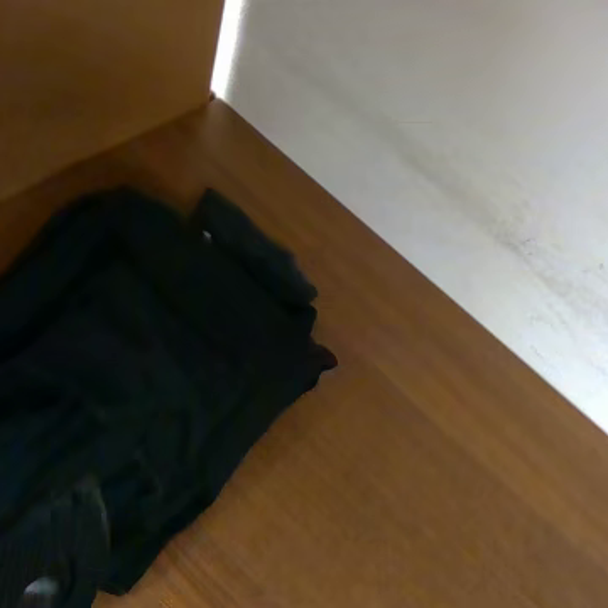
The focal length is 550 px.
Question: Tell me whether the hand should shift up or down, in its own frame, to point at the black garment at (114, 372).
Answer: down

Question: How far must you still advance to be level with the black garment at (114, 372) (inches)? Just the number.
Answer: 11.1

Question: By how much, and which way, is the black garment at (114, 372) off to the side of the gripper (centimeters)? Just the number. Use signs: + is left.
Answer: +20.0

